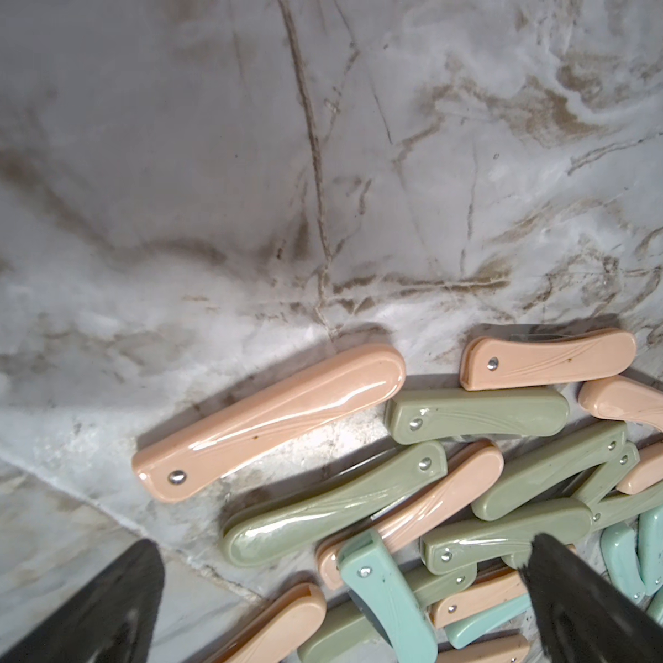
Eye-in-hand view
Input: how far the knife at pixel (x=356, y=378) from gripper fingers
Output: I'd put it at 2.2 in.
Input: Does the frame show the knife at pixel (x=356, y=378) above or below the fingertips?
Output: The knife at pixel (x=356, y=378) appears above the fingertips in the frame.
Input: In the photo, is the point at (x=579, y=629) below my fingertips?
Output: Yes.
